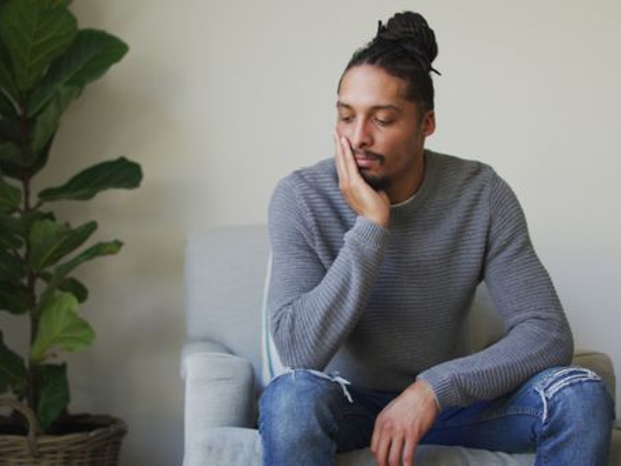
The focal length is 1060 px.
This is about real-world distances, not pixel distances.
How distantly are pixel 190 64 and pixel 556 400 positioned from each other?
5.08 ft

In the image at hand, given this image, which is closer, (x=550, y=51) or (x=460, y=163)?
(x=460, y=163)

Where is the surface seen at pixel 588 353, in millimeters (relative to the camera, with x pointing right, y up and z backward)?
(574, -249, -2192)

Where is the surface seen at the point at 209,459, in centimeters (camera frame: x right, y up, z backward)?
(-15, -34, -160)

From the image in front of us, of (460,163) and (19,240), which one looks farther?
(19,240)

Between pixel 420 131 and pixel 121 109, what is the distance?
1.11 metres

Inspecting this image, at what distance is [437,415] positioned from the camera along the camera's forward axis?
5.55ft

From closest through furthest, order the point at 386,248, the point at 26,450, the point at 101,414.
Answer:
the point at 386,248, the point at 26,450, the point at 101,414

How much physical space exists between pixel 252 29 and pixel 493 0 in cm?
65

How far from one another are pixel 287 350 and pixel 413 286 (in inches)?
11.7

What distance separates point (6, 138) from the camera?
260cm

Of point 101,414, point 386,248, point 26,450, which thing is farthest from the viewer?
point 101,414

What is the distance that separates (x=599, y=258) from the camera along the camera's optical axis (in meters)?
2.92

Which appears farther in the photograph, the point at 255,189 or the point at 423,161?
the point at 255,189

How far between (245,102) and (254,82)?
59 millimetres

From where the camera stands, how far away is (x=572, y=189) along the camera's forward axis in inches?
114

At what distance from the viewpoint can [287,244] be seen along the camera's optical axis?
183cm

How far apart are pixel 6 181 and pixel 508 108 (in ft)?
4.38

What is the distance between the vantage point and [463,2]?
9.35ft

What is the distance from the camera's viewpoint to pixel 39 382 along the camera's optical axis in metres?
2.52

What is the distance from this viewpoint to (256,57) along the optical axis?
281cm

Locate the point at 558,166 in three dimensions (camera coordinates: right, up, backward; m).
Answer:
(0.67, 0.18, -2.89)

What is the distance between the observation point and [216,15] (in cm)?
281
